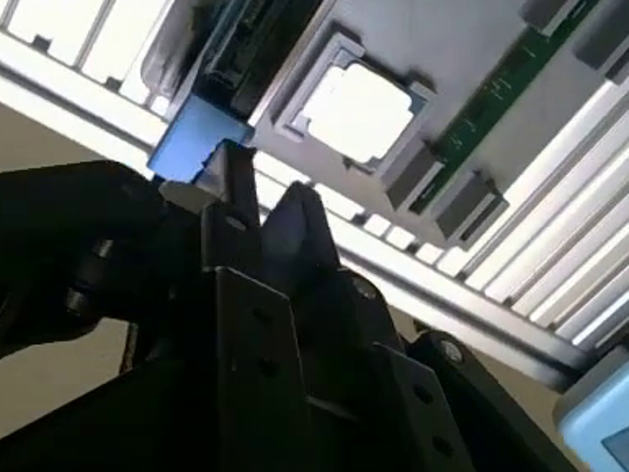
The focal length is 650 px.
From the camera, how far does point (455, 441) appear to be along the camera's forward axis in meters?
0.091

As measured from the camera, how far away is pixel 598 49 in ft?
1.052

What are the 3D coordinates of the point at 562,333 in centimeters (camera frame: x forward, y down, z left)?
(44.8, 6.4, -16.2)

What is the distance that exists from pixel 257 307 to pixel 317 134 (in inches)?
9.97

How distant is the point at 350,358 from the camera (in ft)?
0.344

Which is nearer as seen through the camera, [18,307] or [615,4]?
[18,307]

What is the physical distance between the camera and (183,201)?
122 millimetres

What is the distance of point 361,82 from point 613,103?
0.447 feet

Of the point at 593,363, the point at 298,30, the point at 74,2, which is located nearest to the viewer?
the point at 298,30

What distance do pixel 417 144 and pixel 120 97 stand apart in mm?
161

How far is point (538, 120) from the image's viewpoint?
0.350m

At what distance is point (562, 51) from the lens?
0.322 meters

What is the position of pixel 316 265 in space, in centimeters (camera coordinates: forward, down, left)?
(12.9, 0.6, 0.0)

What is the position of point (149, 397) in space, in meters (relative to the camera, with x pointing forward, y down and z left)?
(0.080, 0.020, 0.021)

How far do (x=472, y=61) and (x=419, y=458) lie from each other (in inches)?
11.04

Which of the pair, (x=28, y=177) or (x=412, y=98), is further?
(x=412, y=98)

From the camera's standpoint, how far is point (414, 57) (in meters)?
0.326

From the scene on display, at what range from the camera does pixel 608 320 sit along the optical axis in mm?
443

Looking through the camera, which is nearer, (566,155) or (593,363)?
(566,155)

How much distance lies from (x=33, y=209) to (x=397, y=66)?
0.860 feet

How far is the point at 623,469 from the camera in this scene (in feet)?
1.527

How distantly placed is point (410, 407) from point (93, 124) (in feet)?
0.967

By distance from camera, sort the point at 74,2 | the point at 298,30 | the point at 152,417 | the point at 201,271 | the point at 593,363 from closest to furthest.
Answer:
the point at 152,417
the point at 201,271
the point at 298,30
the point at 74,2
the point at 593,363
